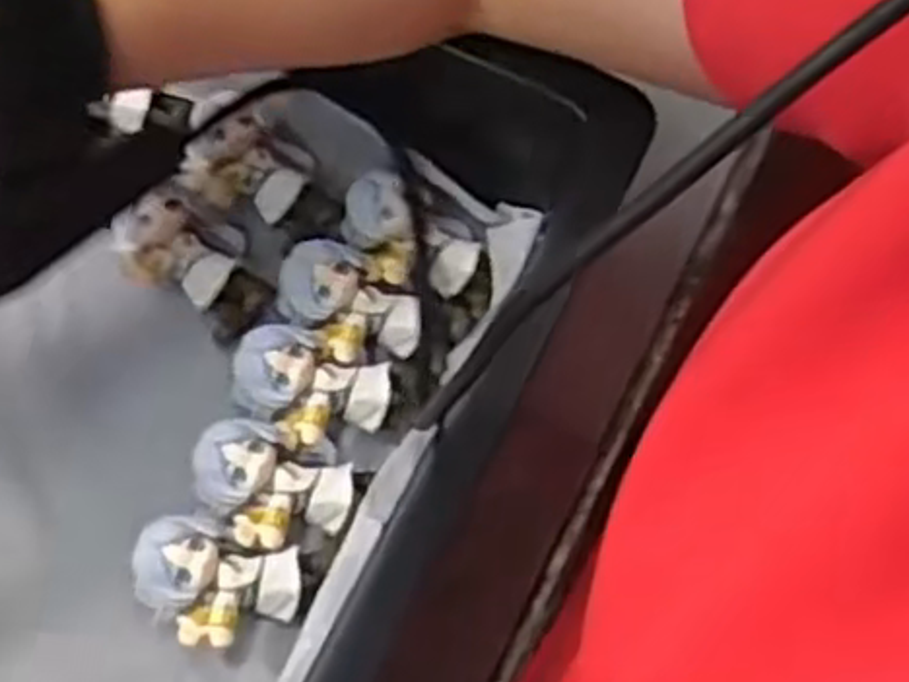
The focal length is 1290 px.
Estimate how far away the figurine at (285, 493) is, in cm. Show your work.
Opposite edges: (193, 480), (358, 480)
True size ≈ 5.3 cm
Size in the image = 358 − 193 = 165 px
Distance from the camera = focal length × true size / size in the image = 1290 × 5.3 / 165 = 41.4 cm
